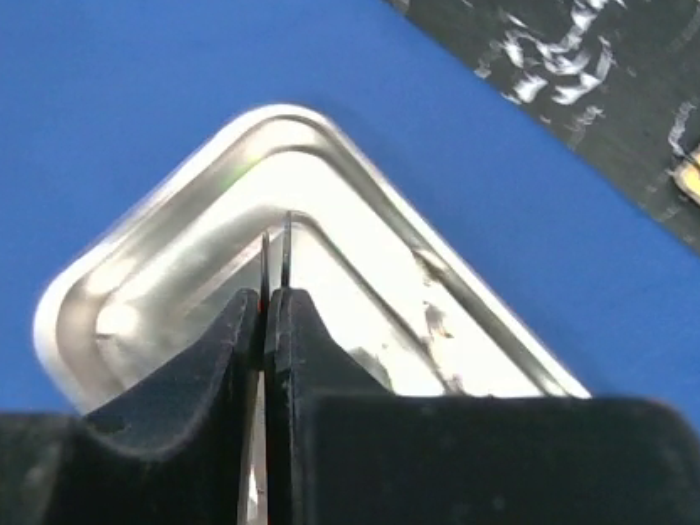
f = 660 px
**Camera-to-spot at pixel (10, 169) range?**
330 mm.

**Report the depth value at the spot at pixel (552, 313).**
306 mm.

**What's the camera depth reading for the spot at pixel (384, 342)?**
311 mm.

**From where this photo was taken, how far away is the spot at pixel (90, 17)?**
337 mm.

**For this image, determine the depth of the spot at pixel (194, 265).**
319 mm.

